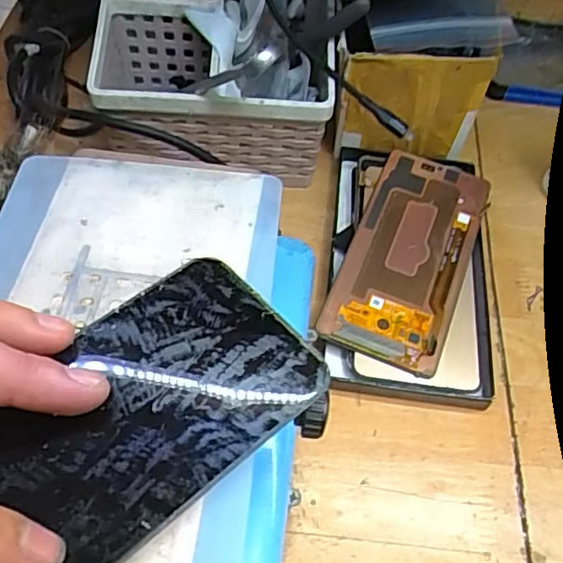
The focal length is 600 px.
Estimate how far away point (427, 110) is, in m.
0.393
